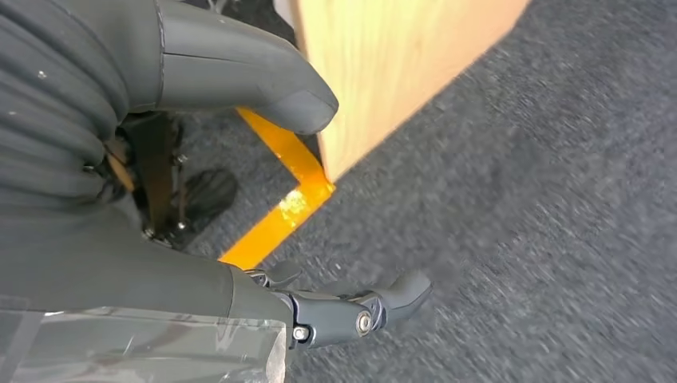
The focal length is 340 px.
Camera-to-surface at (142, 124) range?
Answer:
41.1 centimetres.
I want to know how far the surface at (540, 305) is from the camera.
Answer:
71.3 centimetres.
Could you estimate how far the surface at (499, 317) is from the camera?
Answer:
70.9 centimetres.
